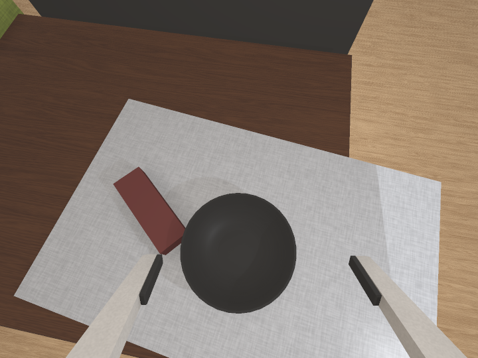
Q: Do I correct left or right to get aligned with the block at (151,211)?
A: left
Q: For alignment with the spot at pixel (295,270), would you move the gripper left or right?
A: right
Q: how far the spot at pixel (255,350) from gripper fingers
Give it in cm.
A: 30.3cm
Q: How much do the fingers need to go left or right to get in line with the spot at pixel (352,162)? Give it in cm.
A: right 19.6cm
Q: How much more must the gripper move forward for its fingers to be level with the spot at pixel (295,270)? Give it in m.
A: 0.204m
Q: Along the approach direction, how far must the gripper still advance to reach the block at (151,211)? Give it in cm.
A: 24.5cm
